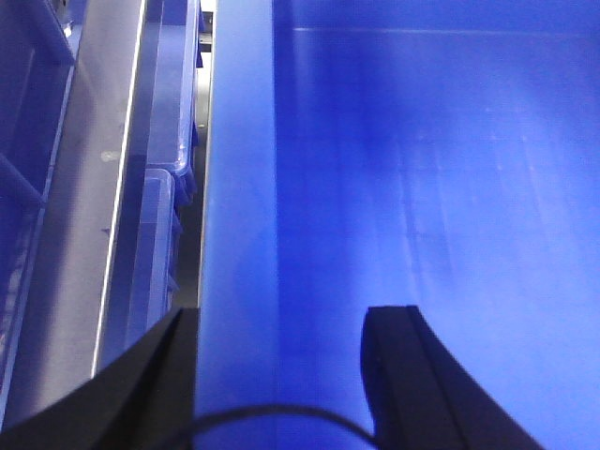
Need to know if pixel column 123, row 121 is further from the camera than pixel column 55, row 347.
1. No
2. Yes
2. Yes
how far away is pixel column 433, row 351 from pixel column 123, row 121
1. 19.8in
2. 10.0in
2. 10.0in
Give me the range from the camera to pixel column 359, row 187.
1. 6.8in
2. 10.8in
2. 10.8in
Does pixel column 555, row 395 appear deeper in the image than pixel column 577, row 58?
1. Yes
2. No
2. No
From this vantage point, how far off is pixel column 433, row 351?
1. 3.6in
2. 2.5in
1. 3.6in
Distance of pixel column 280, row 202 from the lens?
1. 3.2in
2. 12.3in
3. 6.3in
2. 12.3in
